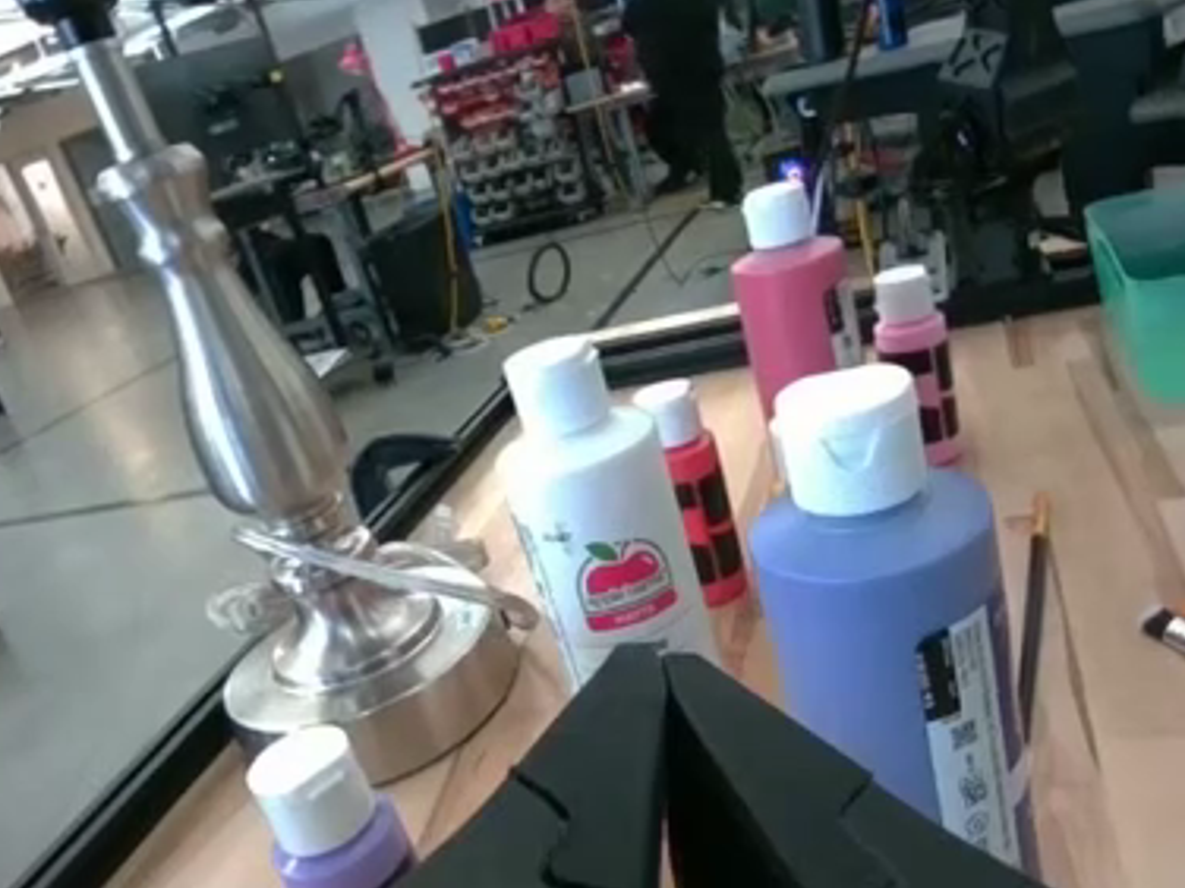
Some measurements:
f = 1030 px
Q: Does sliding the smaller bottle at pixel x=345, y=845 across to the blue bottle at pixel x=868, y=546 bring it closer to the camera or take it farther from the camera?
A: closer
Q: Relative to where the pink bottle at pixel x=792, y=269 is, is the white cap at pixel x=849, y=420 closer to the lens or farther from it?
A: closer
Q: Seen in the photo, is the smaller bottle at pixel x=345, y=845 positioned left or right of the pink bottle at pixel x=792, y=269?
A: left
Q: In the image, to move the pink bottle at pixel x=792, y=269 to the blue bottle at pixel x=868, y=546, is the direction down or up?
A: down
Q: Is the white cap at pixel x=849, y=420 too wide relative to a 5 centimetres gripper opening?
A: no
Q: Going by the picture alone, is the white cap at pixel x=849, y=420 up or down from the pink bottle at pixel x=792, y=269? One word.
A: down
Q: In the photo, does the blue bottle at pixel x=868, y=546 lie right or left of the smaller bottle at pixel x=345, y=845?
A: right
